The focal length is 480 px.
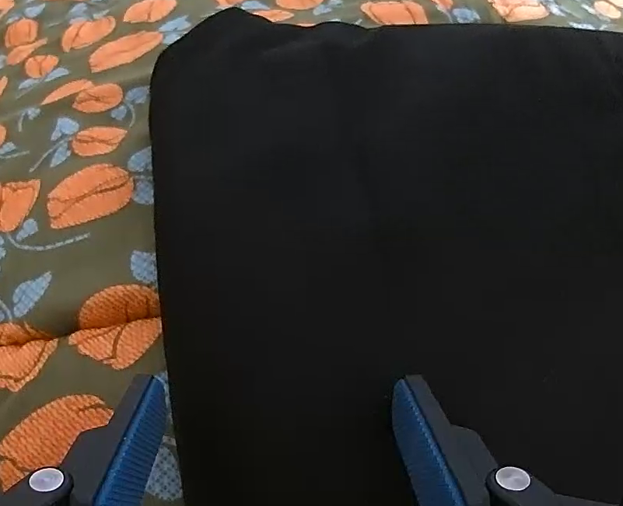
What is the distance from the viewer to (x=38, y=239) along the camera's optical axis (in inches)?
7.77

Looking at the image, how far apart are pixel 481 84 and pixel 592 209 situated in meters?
0.066

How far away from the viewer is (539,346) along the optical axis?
13.1 cm

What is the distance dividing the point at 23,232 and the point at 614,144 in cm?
26.5

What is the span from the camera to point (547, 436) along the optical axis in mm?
119

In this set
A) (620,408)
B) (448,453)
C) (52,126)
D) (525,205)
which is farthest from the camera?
(52,126)

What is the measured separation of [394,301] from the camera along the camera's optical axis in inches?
5.46

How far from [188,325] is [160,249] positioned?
3.2 centimetres

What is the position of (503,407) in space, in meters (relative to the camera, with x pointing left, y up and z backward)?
(-0.055, -0.043, -0.124)

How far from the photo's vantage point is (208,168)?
0.547 feet

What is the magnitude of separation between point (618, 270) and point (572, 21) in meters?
0.282

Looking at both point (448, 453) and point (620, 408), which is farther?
point (620, 408)

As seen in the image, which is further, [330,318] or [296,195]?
[296,195]

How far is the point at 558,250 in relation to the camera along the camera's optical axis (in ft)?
0.478

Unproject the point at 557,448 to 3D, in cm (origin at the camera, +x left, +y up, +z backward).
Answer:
(-7.2, -5.5, -11.7)

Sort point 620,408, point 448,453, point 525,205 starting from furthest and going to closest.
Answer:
point 525,205 → point 620,408 → point 448,453

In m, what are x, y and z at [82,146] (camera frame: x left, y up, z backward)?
(0.123, 0.059, -0.235)

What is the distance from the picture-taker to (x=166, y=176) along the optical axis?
0.558ft

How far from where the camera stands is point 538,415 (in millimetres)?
122

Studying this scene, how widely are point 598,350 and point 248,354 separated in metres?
0.108

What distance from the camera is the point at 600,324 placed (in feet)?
0.439

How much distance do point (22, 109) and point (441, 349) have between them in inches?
11.41

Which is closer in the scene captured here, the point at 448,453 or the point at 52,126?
the point at 448,453
